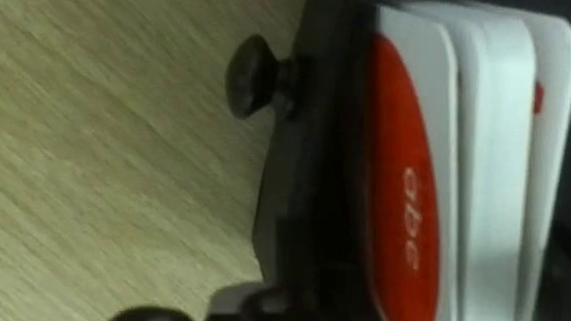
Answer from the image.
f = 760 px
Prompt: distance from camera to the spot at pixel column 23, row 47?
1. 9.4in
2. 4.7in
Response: 1. 9.4in

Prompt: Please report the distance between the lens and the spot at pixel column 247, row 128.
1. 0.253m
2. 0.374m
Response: 1. 0.253m

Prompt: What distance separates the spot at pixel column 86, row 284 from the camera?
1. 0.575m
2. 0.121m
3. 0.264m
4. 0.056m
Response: 3. 0.264m

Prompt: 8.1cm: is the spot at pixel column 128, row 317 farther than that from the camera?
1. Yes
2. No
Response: 1. Yes

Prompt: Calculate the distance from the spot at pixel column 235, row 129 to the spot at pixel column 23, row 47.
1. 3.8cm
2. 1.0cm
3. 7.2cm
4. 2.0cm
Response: 3. 7.2cm

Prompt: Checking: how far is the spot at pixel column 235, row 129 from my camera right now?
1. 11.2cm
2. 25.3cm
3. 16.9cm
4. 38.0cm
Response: 2. 25.3cm

